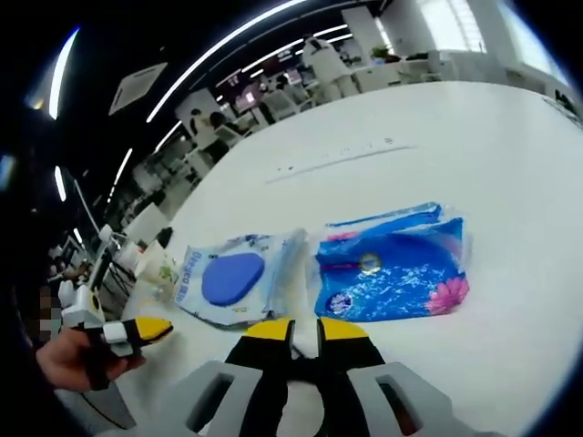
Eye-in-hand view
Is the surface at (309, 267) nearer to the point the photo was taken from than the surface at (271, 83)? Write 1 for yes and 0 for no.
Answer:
1
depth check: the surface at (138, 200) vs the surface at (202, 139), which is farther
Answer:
surface at (138, 200)
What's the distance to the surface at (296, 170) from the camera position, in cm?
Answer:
36.8
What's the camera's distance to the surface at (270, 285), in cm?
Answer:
16.7
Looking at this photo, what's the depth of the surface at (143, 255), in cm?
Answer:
26.3
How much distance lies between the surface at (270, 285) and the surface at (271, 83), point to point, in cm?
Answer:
338.2
